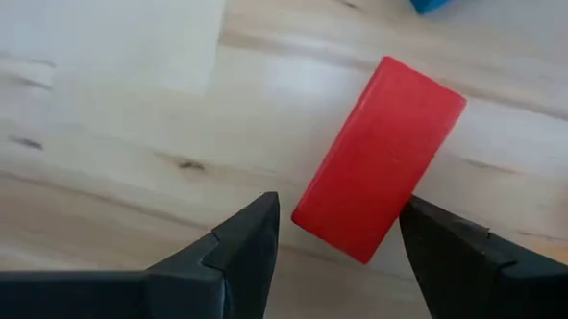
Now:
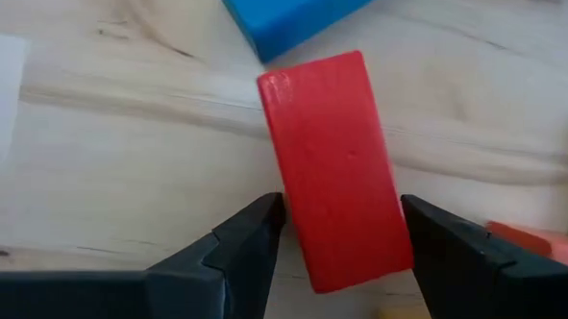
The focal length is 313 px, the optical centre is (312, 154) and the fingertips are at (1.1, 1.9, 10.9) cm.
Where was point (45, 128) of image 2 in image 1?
[236, 66]
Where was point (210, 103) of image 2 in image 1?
[366, 49]
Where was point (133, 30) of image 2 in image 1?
out of view
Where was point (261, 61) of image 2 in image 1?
[418, 12]
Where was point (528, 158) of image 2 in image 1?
out of view
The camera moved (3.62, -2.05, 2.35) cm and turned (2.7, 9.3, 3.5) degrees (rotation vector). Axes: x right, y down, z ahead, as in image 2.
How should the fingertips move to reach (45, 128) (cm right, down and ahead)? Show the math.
Same point in image 1: (236, 66)
Lens distortion: small
With the camera's turn undone = (236, 66) rotated by (-2.7, -9.3, -3.5) degrees = (176, 84)
Disparity in x = 176 - 45 = 131 px
Pixels from centre = 176 - 312 = -136 px
Depth = (focal length * move right - pixels from centre * move ahead) / disparity = (313 * 3.62 - (-136) * 2.35) / 131 = (1133.06 - (-319.6)) / 131 = 1452.66 / 131 = 11.1 cm
Right of the camera = (x - centre x) * depth / focal length = (45 - 312) * 11.1 / 313 = -9.5 cm
Down from the camera = (y - centre y) * depth / focal length = (128 - 154) * 11.1 / 313 = -0.9 cm
From the fingertips = (right, down, depth) - fingertips = (-9.5, -0.9, 11.1) - (1.1, 1.9, 10.9) = (-10.6, -2.8, 0.2) cm
Between the fingers? no
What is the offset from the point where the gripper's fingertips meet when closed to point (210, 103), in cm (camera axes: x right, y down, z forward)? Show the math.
Same point in image 1: (366, 49)
Lens distortion: small
With the camera's turn undone = (366, 49) rotated by (-2.7, -9.3, -3.5) degrees = (308, 65)
Disparity in x = 308 - 210 = 98 px
Pixels from centre = 308 - 312 = -4 px
Depth = (focal length * move right - pixels from centre * move ahead) / disparity = (313 * 3.62 - (-4) * 2.35) / 98 = (1133.06 - (-9.4)) / 98 = 1142.46 / 98 = 11.7 cm
Right of the camera = (x - centre x) * depth / focal length = (210 - 312) * 11.7 / 313 = -3.8 cm
Down from the camera = (y - centre y) * depth / focal length = (103 - 154) * 11.7 / 313 = -1.9 cm
From the fingertips = (right, down, depth) - fingertips = (-3.8, -1.9, 11.7) - (1.1, 1.9, 10.9) = (-4.9, -3.8, 0.8) cm
Between the fingers? no
